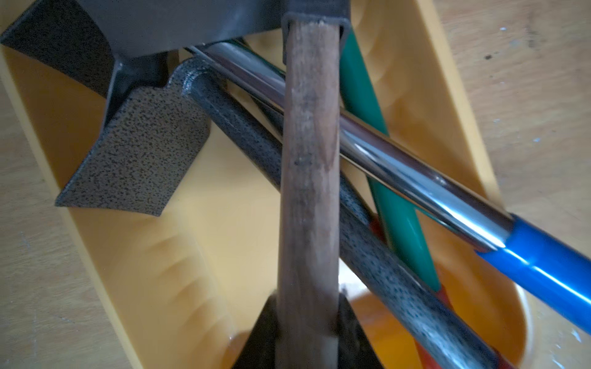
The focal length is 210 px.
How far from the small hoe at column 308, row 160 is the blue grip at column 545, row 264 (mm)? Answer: Roughly 115 mm.
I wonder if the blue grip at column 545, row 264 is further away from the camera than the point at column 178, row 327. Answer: Nope.
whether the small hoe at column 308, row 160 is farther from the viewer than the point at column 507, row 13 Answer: Nope.
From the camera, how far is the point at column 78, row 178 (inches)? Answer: Roughly 4.8 in.
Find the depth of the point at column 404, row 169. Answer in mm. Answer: Roughly 106 mm.
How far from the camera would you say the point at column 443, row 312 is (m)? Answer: Roughly 0.097 m.
